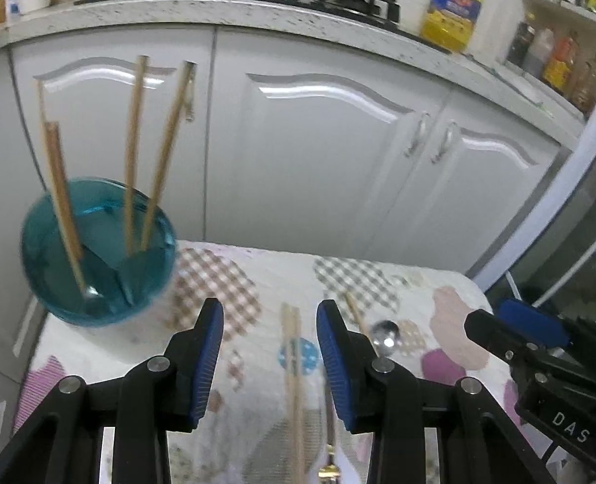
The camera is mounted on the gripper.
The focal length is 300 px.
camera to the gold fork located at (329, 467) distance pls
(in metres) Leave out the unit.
0.220
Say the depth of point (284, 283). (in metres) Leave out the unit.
0.349
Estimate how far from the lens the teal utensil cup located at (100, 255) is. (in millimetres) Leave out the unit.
213
